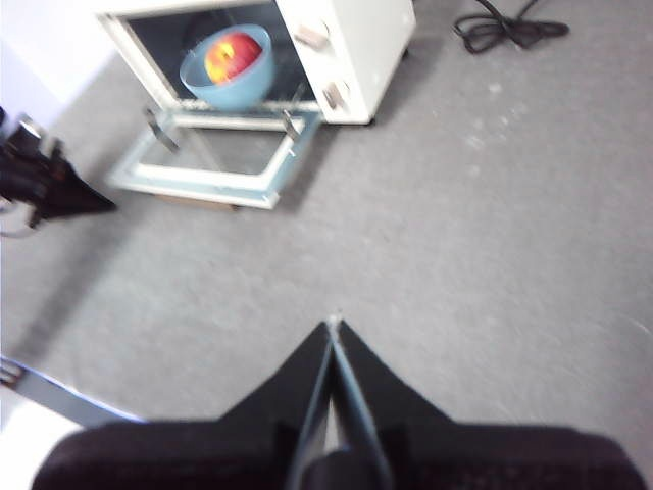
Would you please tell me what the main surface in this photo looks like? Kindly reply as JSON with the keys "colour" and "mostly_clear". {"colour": "grey", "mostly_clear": true}
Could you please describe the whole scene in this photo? A small white oven stands with its door open, and a blue bowl holding a red and yellow fruit is inside it. A bundled black cord lies on the grey surface nearby. Dark gripper fingers reach in from the bottom edge, and another dark mechanical part is visible at the left.
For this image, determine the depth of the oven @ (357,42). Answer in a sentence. The camera is separated from the oven @ (357,42) by 526mm.
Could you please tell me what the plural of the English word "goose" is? The plural of "goose" is "geese".
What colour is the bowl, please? The bowl is blue.
